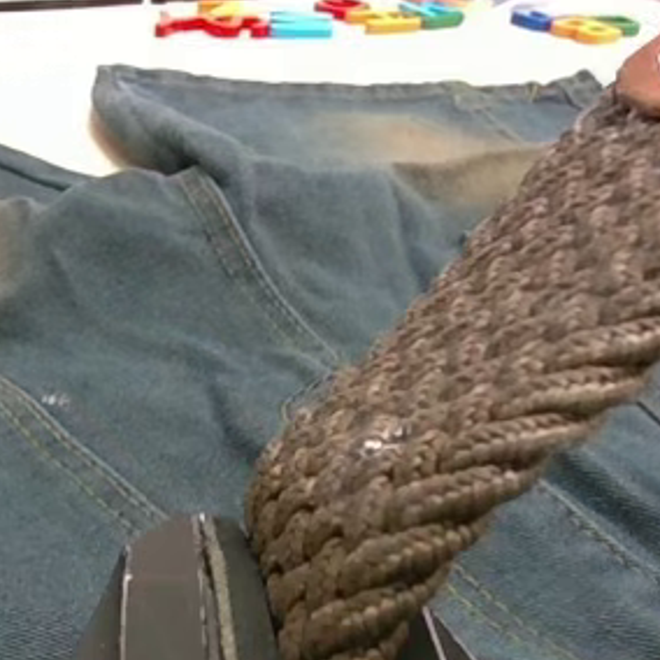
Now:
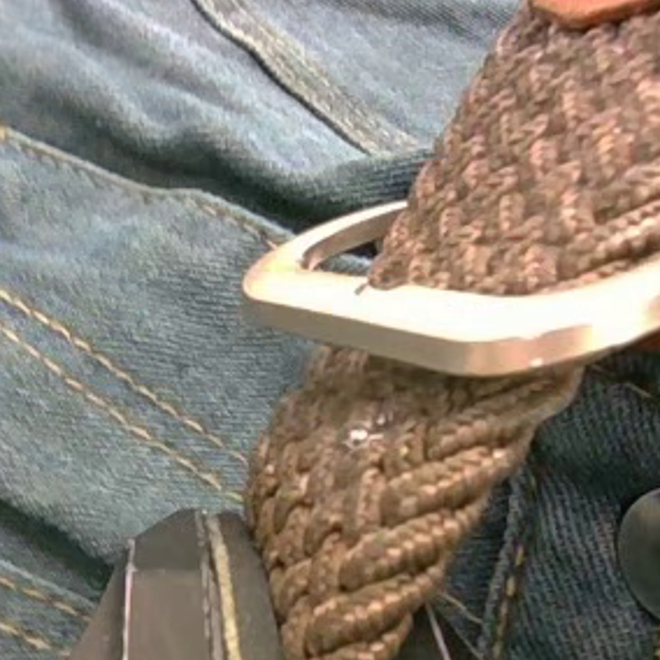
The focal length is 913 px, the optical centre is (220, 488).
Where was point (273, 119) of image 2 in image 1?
hidden
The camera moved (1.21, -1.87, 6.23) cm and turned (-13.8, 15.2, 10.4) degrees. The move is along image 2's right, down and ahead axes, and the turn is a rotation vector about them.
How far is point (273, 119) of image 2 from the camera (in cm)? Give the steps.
Match in image 1: hidden, so can't triangulate
Depth by eye ~ 17.9 cm
